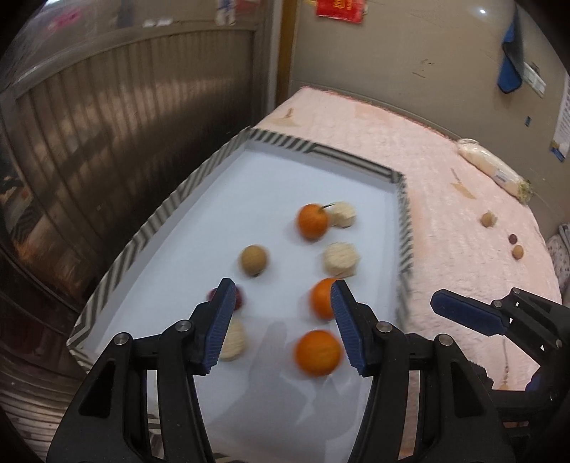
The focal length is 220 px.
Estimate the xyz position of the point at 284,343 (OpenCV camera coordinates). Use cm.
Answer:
(0.2, 8.3, 14.9)

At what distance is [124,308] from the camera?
14.6cm

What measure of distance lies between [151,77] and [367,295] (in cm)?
41.4

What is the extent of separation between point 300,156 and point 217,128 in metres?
0.317

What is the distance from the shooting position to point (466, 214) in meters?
0.273

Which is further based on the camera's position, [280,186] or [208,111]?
[208,111]

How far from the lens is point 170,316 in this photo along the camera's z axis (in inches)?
5.95

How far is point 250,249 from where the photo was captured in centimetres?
17.4

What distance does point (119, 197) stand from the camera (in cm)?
27.2

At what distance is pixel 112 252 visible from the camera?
27.8 centimetres

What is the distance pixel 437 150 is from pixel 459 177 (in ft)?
0.336

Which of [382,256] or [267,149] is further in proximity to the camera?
[267,149]

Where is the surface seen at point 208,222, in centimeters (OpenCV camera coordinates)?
(-7.4, -1.0, 21.3)

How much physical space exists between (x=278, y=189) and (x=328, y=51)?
27.47 inches

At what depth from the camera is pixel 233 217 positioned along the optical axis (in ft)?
0.723

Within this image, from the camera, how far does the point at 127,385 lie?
43 mm

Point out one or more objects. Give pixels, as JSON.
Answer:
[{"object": "blurred red fruit", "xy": [239, 297]}]

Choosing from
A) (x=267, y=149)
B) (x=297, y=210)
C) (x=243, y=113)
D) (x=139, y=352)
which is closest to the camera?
(x=139, y=352)
